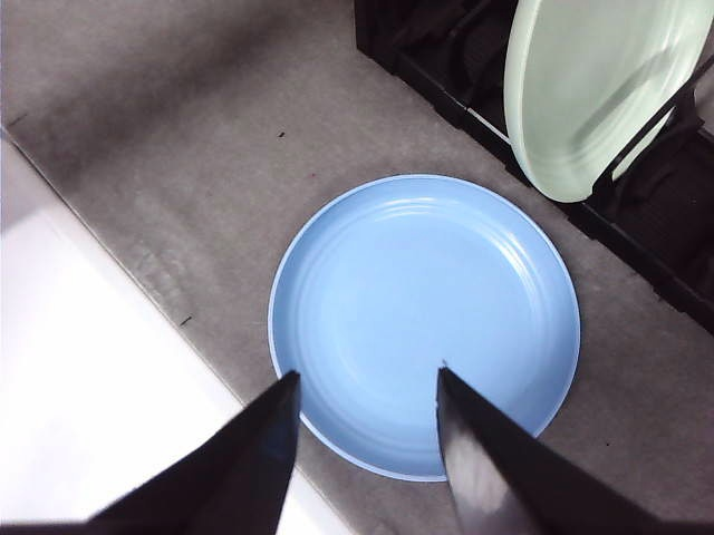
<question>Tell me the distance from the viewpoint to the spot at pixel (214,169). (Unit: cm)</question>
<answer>38.3</answer>
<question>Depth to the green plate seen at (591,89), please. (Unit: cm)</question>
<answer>33.7</answer>
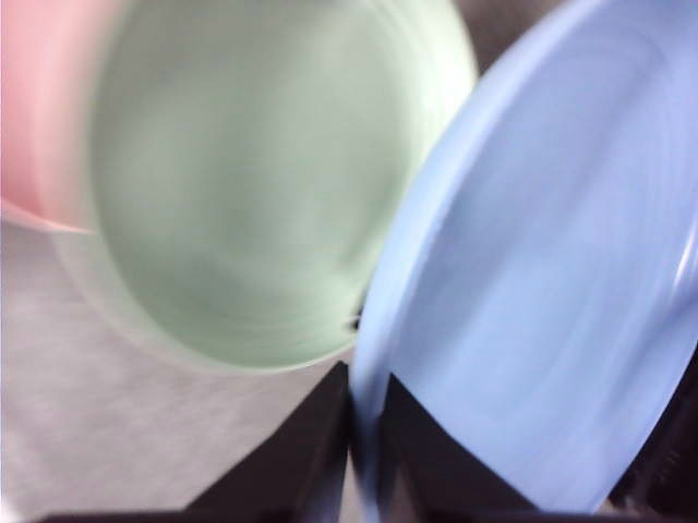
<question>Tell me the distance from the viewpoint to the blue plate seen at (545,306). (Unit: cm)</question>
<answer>17.0</answer>
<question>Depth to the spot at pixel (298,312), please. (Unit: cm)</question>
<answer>26.2</answer>
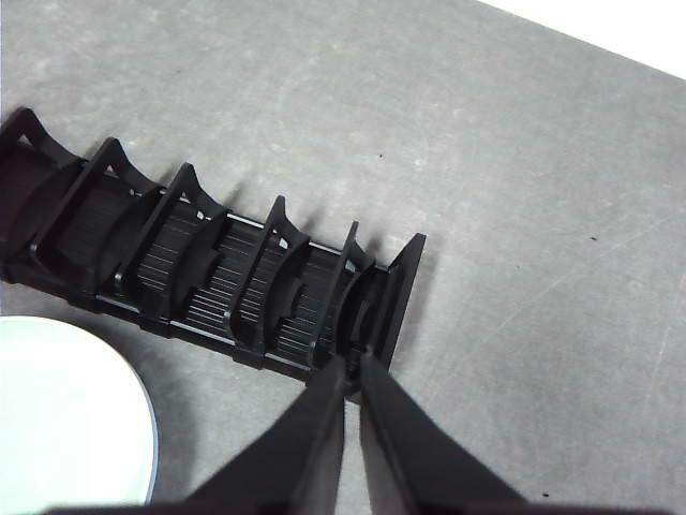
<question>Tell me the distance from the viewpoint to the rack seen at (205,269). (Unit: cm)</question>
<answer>37.8</answer>
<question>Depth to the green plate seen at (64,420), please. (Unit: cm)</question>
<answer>33.7</answer>
